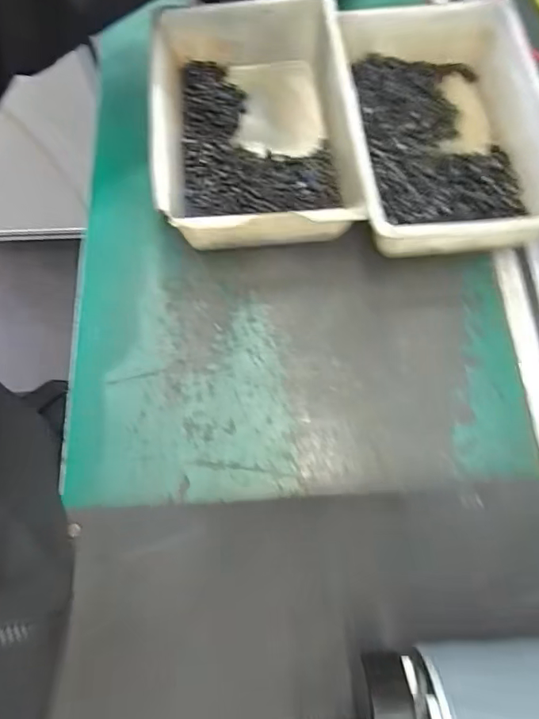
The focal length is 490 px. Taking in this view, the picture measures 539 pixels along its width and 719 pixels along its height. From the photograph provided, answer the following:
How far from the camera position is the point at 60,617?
0.265m

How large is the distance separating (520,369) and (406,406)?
0.080 meters

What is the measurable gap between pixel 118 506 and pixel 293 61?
1.225 feet

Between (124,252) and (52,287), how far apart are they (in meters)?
0.899

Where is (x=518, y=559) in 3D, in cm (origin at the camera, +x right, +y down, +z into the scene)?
(14.3, 11.4, 28.8)

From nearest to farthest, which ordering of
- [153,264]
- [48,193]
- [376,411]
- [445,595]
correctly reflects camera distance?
[445,595] < [376,411] < [153,264] < [48,193]

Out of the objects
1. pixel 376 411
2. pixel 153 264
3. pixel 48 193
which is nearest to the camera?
pixel 376 411

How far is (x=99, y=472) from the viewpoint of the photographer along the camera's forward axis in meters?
0.314

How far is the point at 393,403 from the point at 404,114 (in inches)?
9.04

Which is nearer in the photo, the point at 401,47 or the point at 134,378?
the point at 134,378

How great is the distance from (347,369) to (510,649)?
17.0 cm

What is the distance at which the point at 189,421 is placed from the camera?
1.058 feet

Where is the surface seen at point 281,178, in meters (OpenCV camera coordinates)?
(0.009, -0.134, 0.359)

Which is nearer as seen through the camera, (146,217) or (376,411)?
(376,411)

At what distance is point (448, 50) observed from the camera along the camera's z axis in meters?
0.386

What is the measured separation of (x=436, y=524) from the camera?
294 millimetres

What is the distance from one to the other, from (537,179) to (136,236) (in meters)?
0.289

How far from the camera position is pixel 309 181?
0.359m

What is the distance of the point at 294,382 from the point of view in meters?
0.329

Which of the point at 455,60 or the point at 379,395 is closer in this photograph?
the point at 379,395

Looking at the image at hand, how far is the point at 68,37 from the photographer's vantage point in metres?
0.327

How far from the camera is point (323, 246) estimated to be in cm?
35.4

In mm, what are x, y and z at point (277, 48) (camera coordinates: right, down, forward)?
(6, -259, 397)
